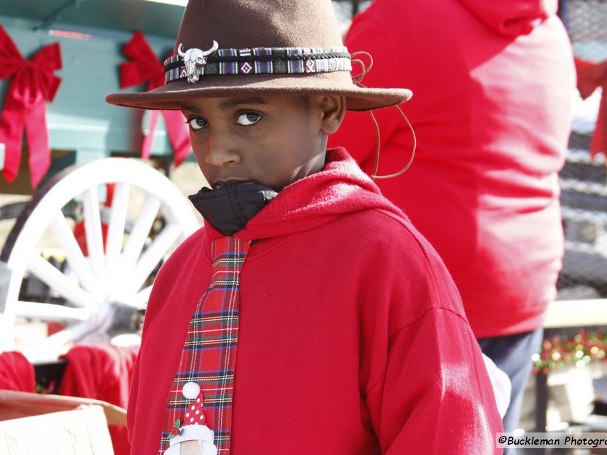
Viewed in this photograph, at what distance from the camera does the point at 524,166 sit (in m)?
3.86

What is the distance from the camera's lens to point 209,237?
2548mm

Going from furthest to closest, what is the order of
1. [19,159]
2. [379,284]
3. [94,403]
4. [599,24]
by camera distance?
1. [599,24]
2. [19,159]
3. [94,403]
4. [379,284]

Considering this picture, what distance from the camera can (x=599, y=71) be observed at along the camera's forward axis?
8674mm

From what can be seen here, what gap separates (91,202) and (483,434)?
170 inches

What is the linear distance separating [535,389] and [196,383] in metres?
5.97

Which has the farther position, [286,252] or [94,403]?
[94,403]

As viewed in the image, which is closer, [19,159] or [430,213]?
[430,213]

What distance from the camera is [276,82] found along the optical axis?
2.24 meters

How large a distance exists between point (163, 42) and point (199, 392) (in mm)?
5022

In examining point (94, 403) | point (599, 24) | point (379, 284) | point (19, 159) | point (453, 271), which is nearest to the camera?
point (379, 284)

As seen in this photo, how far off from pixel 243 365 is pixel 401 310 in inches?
11.1

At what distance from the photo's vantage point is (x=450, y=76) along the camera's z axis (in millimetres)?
3682

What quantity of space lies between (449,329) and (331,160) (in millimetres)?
507

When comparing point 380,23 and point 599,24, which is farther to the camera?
point 599,24

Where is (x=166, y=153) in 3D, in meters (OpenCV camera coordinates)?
(-0.62, -0.34, 7.19)

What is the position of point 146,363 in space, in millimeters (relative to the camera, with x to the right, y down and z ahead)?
(-263, 227, 2651)

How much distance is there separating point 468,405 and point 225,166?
0.52m

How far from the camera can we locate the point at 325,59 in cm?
236

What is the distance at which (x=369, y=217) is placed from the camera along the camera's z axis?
7.57 ft

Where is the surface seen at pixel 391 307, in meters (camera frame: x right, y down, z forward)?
(0.12, 0.11, 2.16)

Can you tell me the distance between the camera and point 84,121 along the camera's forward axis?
21.9 ft

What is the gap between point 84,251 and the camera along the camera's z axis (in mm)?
8048
